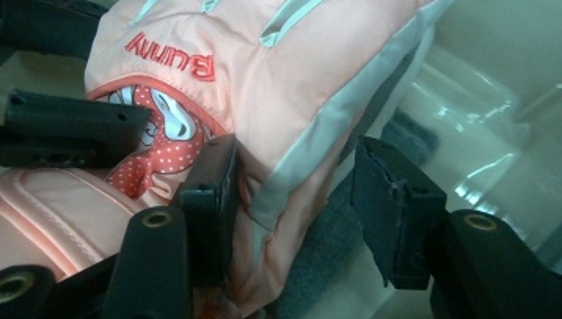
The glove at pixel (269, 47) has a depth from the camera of 8.8 centimeters.
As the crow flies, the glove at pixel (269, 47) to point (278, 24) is 0.7 centimeters.
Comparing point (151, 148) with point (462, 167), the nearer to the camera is point (151, 148).
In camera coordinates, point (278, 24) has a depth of 9.0 centimeters.
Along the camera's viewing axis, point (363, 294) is 15.5 centimeters out.
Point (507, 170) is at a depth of 16.1 centimeters.
